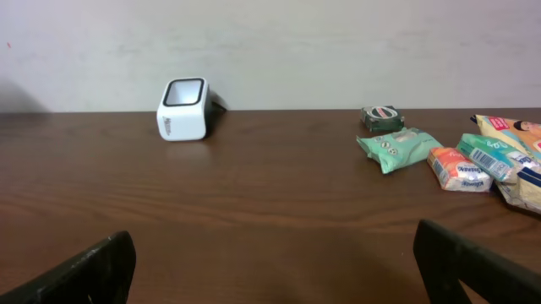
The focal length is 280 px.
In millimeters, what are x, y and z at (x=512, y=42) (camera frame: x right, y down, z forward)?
(451, -199, 501)

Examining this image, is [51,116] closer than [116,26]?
No

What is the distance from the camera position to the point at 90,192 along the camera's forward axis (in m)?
0.41

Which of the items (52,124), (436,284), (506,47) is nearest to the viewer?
(436,284)

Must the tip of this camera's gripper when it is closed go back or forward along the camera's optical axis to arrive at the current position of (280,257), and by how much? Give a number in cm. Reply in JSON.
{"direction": "forward", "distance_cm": 19.3}

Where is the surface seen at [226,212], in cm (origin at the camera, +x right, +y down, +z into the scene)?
(-5.4, 7.9, 35.2)

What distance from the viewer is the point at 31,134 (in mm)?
595

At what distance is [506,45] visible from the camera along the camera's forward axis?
19.85 inches

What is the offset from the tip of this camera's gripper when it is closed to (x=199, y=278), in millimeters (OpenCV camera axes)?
(-69, 93, 179)

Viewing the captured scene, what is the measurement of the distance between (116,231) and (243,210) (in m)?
0.16

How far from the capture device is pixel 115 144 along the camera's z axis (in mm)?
528

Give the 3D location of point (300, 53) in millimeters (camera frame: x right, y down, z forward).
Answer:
(66, -196, 554)

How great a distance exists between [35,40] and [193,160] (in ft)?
1.62

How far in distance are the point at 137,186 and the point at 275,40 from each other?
14.62 inches

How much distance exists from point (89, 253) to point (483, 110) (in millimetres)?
696

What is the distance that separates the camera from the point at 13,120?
2.217ft

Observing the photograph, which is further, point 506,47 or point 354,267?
point 506,47

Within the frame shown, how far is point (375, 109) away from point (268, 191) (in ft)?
0.95

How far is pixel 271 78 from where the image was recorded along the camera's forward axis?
0.59m

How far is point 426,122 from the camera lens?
53.0cm

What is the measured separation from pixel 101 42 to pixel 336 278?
0.65 meters

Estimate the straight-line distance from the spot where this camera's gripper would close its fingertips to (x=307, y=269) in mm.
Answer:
202

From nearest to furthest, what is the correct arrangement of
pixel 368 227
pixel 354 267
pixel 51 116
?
pixel 354 267 < pixel 368 227 < pixel 51 116

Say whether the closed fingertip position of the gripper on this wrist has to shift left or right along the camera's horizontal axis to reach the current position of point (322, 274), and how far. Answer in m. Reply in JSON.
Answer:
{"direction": "right", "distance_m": 0.053}

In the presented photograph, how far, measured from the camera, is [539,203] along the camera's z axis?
0.951 feet

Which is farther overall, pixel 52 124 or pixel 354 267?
pixel 52 124

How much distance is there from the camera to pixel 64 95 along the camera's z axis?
2.200 ft
